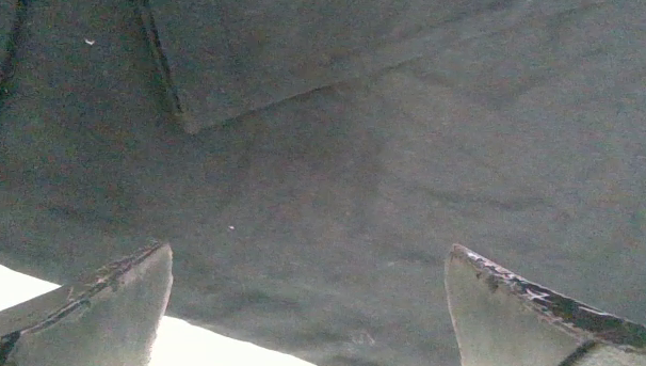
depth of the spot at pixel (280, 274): 8in.
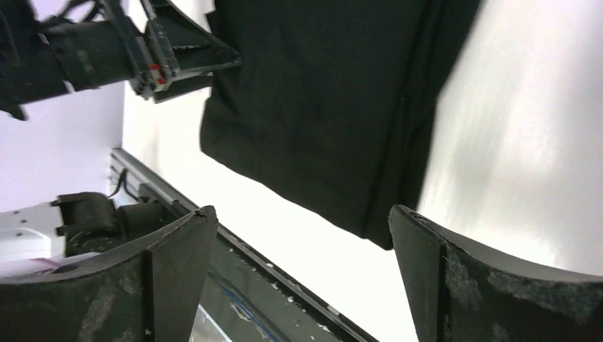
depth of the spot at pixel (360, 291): 11in.
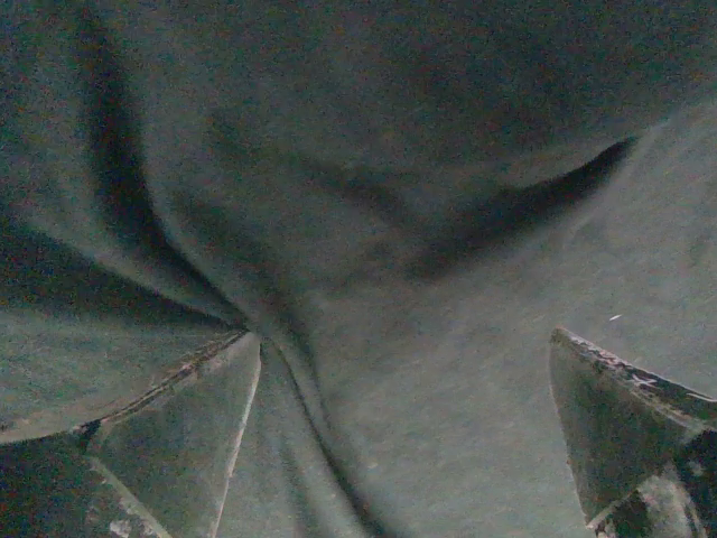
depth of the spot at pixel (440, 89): 5in.
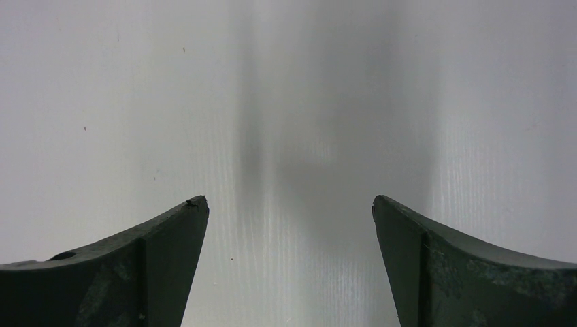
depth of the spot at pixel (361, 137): 9in.
